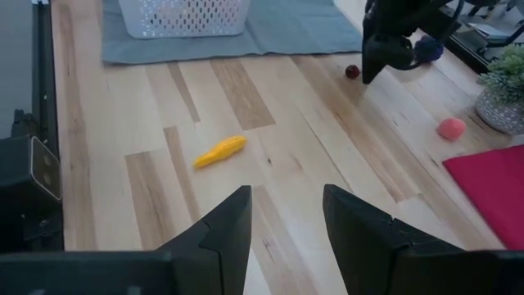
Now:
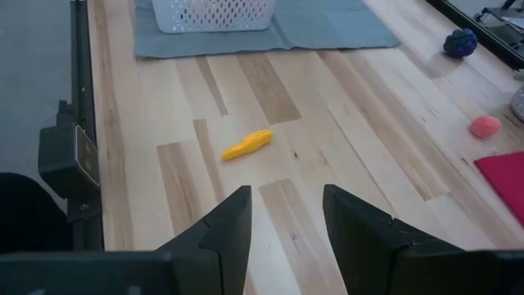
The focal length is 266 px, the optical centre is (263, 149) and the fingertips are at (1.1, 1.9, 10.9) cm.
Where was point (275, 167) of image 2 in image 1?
[249, 174]
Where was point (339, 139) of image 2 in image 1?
[313, 144]
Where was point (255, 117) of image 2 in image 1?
[228, 123]
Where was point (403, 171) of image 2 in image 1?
[375, 174]
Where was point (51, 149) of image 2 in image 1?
[4, 163]
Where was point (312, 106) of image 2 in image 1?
[286, 111]
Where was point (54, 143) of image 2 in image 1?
[7, 157]
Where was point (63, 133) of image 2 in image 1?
[17, 146]
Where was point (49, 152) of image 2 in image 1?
[2, 165]
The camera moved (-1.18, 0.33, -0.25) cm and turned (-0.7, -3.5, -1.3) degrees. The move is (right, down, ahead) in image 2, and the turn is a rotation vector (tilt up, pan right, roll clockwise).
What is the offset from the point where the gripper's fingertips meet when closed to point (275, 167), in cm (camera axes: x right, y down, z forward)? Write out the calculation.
In image 1: (249, 174)
Lens distortion: small, but there's too little parallax to triangulate reliably
Depth ≈ 28.7 cm
Right of the camera = (x − centre x) × depth / focal length = (275 − 263) × 28.7 / 266 = 1.3 cm
Down from the camera = (y − centre y) × depth / focal length = (167 − 149) × 28.7 / 266 = 1.9 cm
Offset = (right, down, depth) − fingertips = (1.3, 1.9, 28.7) − (1.1, 1.9, 10.9) = (0.2, 0.0, 17.8) cm
Between the fingers? no
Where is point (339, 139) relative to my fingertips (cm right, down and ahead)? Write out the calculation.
In image 1: (313, 144)
Lens distortion: small
With the camera's turn undone = (313, 144) rotated by (0.7, 3.5, 1.3) degrees = (330, 142)
Parallax in x = 330 − 339 = -9 px, too small to triangulate
Depth ≈ 32.7 cm
Right of the camera = (x − centre x) × depth / focal length = (339 − 263) × 32.7 / 266 = 9.3 cm
Down from the camera = (y − centre y) × depth / focal length = (139 − 149) × 32.7 / 266 = -1.2 cm
Offset = (right, down, depth) − fingertips = (9.3, -1.2, 32.7) − (1.1, 1.9, 10.9) = (8.2, -3.1, 21.8) cm
Between the fingers? no
